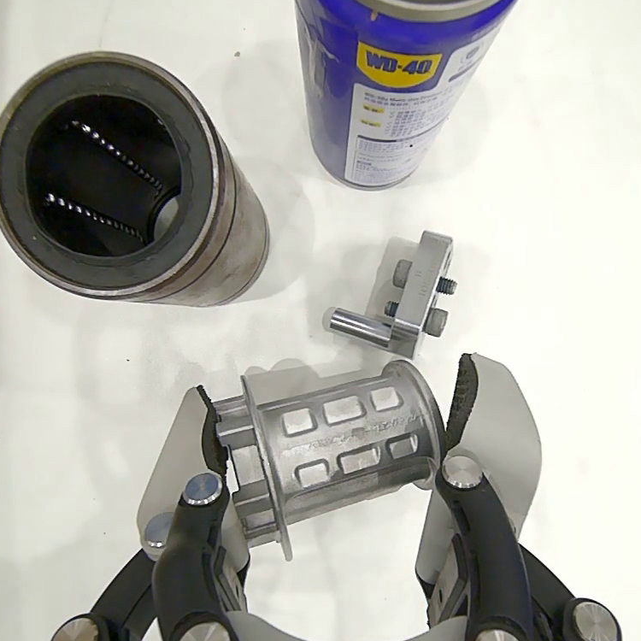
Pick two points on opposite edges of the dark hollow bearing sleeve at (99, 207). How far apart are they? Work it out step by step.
Physical size: about 4.9 cm
Edge pixels: (19, 256), (219, 135)
Size in the image = sqrt((219 - 19)^2 + (256 - 135)^2) = 234 px
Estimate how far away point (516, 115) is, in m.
0.152
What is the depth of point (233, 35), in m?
0.141
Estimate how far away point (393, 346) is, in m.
0.144
